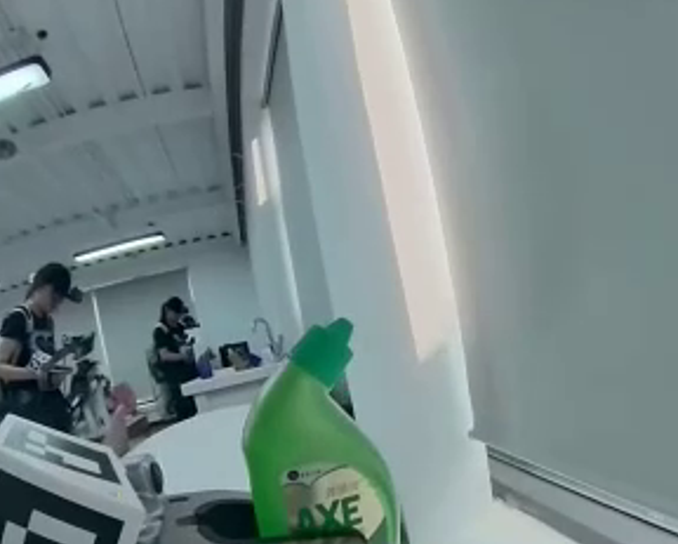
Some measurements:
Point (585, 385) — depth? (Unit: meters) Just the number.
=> 0.33
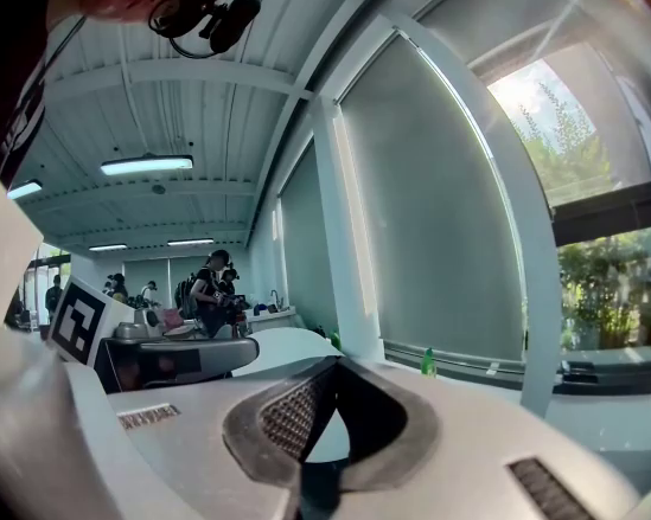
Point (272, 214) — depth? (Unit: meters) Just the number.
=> 2.65
